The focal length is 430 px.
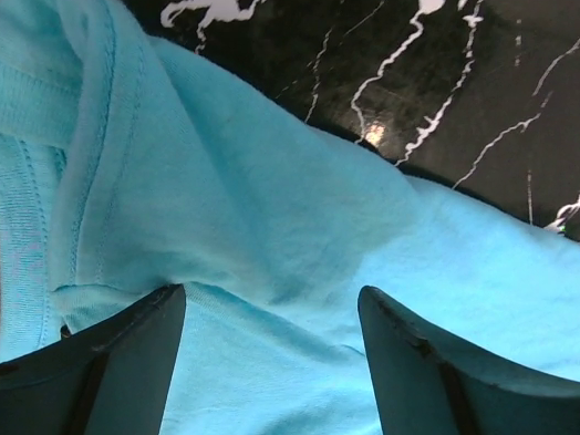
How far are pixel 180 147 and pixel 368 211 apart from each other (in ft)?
0.211

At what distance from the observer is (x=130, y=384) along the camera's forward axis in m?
0.091

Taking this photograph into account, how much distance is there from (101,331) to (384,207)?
94 millimetres

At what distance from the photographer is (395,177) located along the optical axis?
0.460 feet

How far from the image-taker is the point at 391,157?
14.3 cm

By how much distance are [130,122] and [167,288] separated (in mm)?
51

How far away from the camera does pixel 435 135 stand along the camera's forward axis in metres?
0.142

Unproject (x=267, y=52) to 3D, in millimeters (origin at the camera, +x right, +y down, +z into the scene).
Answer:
(-6, -43, 115)

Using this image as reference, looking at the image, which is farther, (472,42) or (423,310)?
(423,310)

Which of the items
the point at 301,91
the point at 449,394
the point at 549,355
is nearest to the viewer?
the point at 449,394

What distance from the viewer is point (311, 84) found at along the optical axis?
4.84 inches

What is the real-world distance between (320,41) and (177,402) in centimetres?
14.7

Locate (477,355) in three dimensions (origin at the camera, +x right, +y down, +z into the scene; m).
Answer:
(0.037, 0.027, 0.084)

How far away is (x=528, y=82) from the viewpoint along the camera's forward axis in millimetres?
140

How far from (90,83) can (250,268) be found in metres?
0.071

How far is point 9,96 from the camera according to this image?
9.9 cm

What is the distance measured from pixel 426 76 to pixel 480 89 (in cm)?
2.0

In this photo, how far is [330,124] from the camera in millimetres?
131

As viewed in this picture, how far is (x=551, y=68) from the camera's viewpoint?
139mm

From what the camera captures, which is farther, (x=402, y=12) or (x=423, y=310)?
(x=423, y=310)

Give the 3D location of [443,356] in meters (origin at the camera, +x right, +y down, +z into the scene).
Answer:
(0.029, 0.027, 0.082)

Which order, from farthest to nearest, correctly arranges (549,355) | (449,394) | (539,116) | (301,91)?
(549,355) > (539,116) > (301,91) > (449,394)

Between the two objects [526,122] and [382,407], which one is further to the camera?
[526,122]
